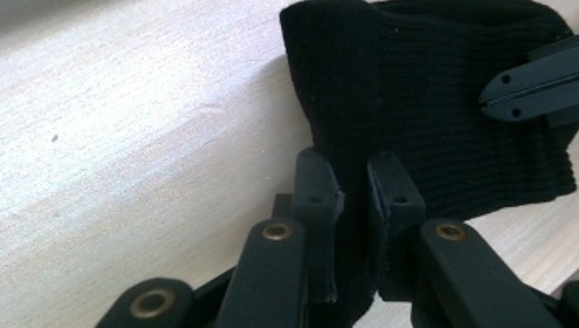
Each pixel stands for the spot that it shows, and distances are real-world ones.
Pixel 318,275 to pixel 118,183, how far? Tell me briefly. roughly 8.0 cm
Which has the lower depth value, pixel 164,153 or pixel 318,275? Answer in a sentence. Pixel 318,275 is in front.
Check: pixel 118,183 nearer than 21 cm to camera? yes
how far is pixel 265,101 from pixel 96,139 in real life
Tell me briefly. Around 5.8 cm, point to point.
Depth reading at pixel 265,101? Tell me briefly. About 13.3 cm from the camera.
